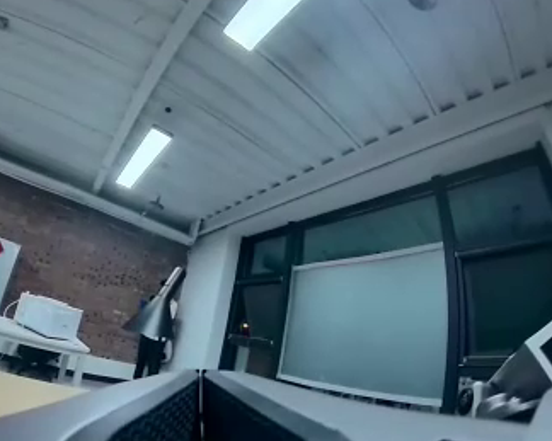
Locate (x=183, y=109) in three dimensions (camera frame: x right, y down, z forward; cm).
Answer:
(-78.3, -101.8, 212.9)

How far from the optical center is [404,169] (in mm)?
2305

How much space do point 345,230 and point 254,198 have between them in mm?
1202

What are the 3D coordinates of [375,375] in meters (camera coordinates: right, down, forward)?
(0.894, 1.249, 1.976)

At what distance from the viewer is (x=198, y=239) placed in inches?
166.65

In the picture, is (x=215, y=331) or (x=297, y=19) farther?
(x=215, y=331)

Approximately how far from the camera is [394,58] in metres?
1.651

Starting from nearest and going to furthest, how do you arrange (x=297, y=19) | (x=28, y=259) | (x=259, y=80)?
(x=297, y=19)
(x=259, y=80)
(x=28, y=259)

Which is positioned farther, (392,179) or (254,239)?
(254,239)

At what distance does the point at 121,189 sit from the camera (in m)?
3.365

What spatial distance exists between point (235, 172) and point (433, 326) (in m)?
2.429

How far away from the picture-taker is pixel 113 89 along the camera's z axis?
1.854 meters

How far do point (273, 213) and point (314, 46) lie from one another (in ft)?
6.397

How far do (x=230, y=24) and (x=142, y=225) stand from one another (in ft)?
10.657

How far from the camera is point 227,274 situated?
3457 millimetres

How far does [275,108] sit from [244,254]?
7.247 feet

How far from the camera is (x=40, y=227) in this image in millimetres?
2586

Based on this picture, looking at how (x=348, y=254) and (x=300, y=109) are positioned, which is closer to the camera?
(x=300, y=109)

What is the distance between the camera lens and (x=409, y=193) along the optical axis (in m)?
2.508

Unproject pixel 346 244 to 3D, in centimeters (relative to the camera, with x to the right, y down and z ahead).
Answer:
(77.1, 25.1, 287.2)

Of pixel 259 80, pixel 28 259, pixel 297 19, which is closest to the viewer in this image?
pixel 297 19

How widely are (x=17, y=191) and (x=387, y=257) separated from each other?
15.158 ft

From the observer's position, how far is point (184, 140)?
2.494 meters
